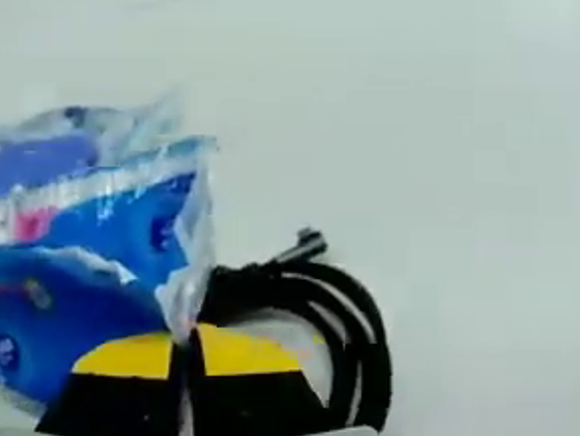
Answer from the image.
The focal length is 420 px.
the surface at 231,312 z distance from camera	0.184 meters
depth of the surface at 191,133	0.261 meters
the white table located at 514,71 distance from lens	0.241 meters
